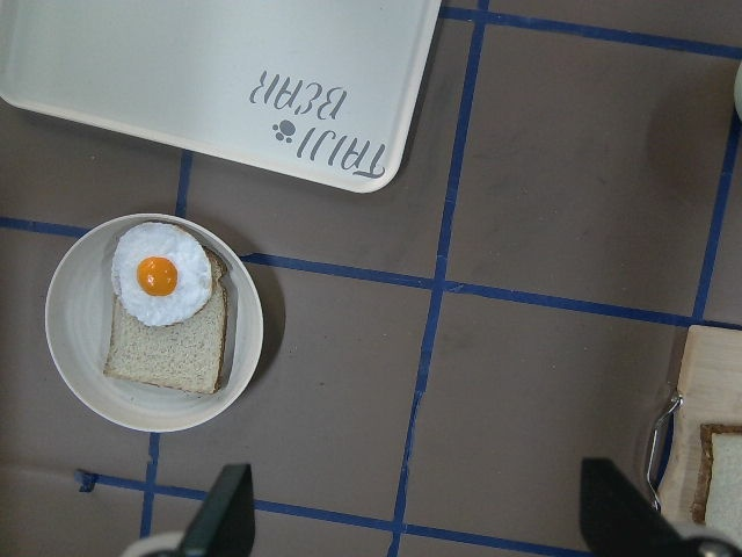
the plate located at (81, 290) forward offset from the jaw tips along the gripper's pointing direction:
342 mm
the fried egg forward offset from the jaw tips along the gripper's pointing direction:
318 mm
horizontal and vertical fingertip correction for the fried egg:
Left by 201 mm, then up by 37 mm
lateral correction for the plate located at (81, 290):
Left
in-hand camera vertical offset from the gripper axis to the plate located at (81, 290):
Up by 15 mm
